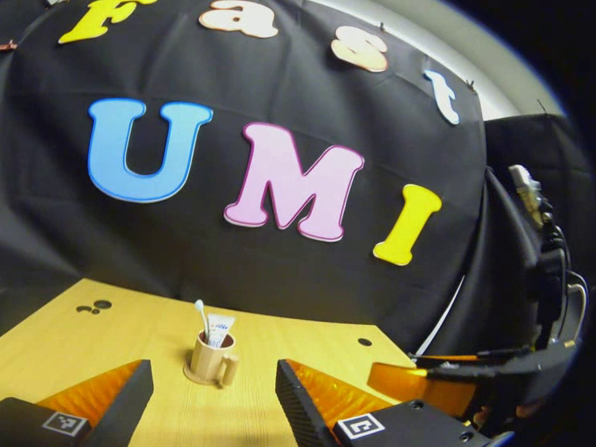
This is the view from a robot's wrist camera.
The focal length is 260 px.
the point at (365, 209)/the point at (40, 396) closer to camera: the point at (40, 396)
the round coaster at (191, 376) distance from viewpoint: 0.39 metres
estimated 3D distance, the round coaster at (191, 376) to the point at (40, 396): 0.31 metres
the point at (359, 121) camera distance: 0.71 metres
